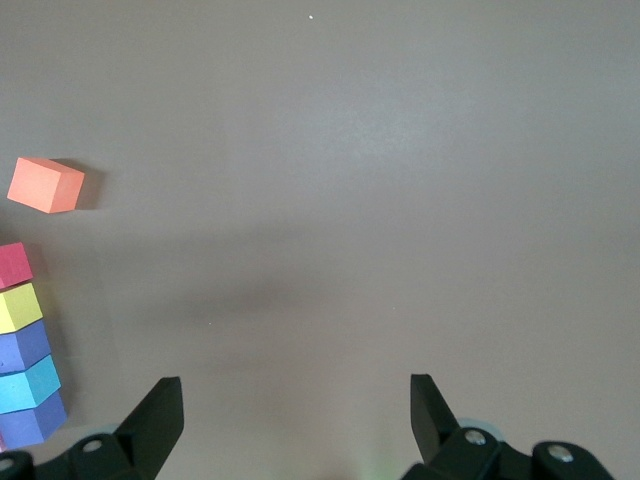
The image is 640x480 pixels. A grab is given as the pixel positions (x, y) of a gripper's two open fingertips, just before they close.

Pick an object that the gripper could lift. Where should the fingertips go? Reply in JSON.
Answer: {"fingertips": [[40, 212], [59, 156]]}

